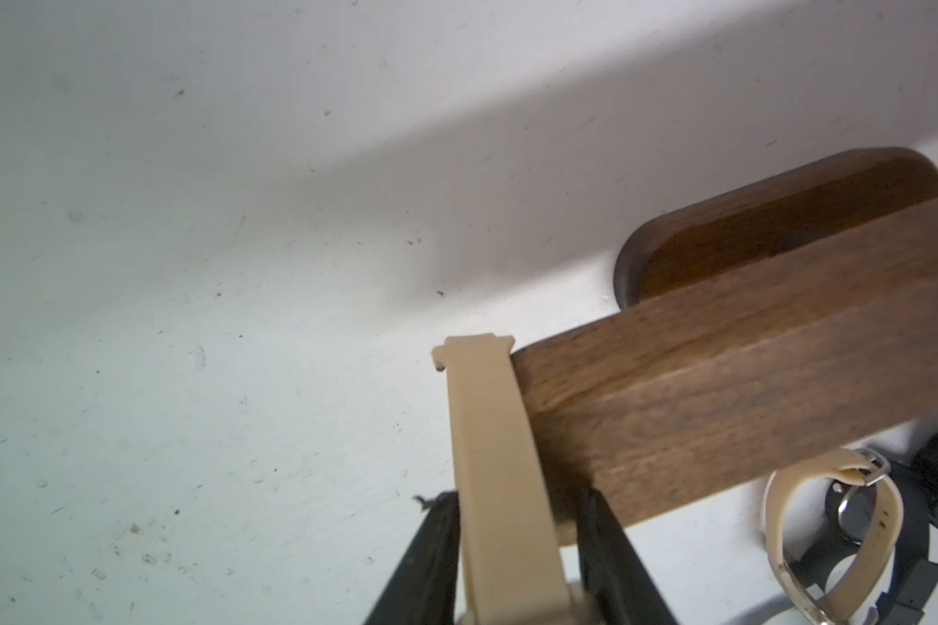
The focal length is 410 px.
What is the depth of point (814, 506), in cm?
20.8
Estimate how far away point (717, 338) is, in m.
0.092
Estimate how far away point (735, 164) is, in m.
0.163
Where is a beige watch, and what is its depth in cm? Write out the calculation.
Pixel: (850, 465)
Edge pixels: (771, 564), (903, 516)
Size in pixels = √((903 - 771)² + (564 - 516)²) = 140 px
Real size ≈ 6.0 cm
Distance from the camera = focal length · real size / size in pixels = 410 · 6.0 / 140 = 17.6 cm
